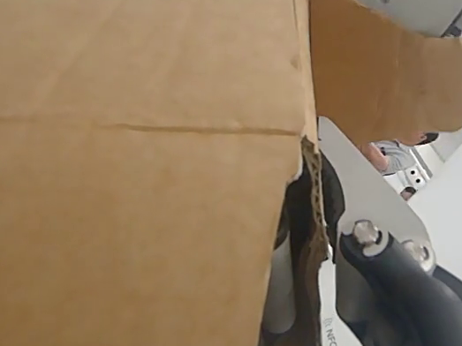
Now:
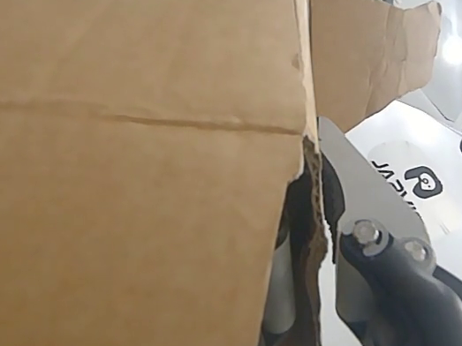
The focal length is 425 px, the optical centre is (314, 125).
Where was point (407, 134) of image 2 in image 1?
out of view
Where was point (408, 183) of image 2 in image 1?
out of view
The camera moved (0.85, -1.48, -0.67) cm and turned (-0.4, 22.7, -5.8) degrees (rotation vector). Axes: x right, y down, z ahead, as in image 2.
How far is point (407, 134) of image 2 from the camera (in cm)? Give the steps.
Same point in image 1: out of view, so can't triangulate
Depth by eye ≈ 41.4 cm
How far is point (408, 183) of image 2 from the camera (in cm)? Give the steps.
Same point in image 1: out of view, so can't triangulate
Depth by eye ≈ 36.8 cm
